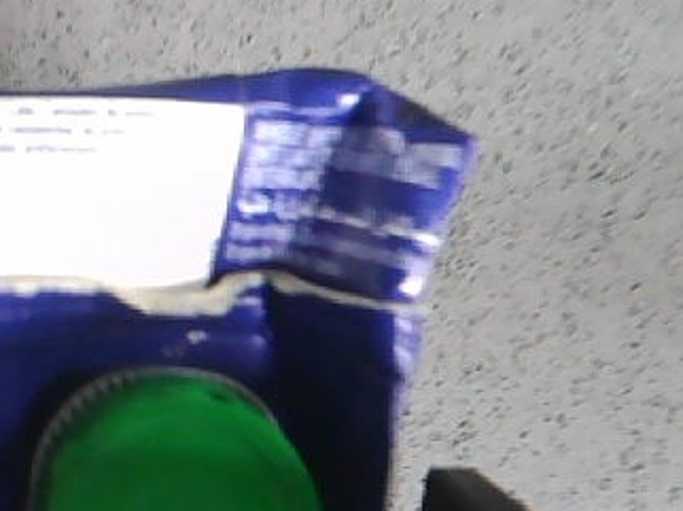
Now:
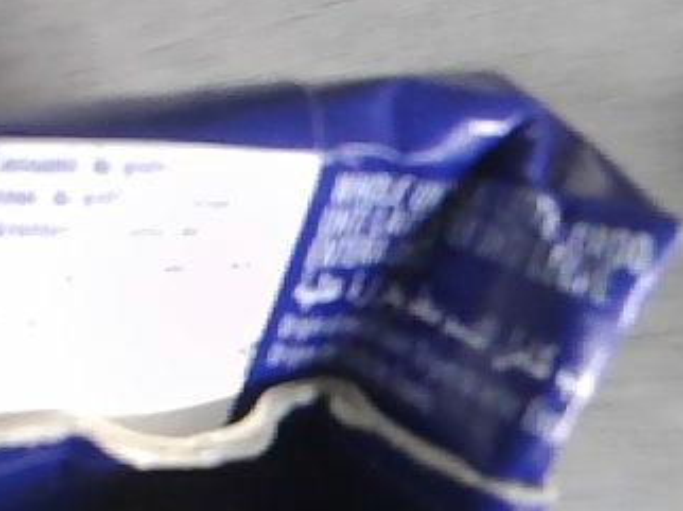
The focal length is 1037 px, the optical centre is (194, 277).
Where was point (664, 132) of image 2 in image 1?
out of view
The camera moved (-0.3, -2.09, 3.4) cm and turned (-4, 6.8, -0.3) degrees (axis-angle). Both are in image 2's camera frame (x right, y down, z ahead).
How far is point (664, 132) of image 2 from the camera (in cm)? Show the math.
Same point in image 1: out of view, so can't triangulate
Depth by eye ≈ 32.6 cm
